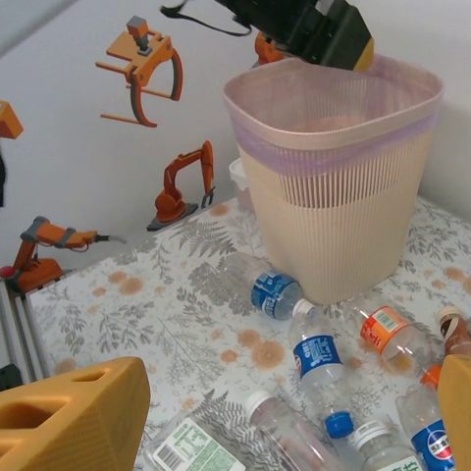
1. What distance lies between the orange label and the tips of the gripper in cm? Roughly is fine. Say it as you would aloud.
forty-three centimetres
